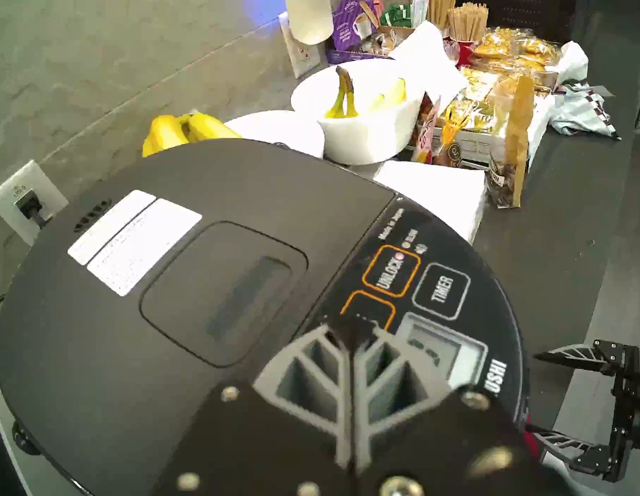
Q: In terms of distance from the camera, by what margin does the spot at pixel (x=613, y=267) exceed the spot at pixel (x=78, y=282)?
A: 1161 mm.
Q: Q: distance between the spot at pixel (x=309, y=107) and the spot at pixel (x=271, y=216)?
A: 451 mm.
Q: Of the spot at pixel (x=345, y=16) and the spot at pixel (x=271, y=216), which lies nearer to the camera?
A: The spot at pixel (x=271, y=216).
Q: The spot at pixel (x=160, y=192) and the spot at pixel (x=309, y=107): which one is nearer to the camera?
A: The spot at pixel (x=160, y=192).
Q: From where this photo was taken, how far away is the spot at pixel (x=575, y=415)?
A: 1003 mm.
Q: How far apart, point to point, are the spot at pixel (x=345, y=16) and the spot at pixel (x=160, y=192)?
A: 636 mm.
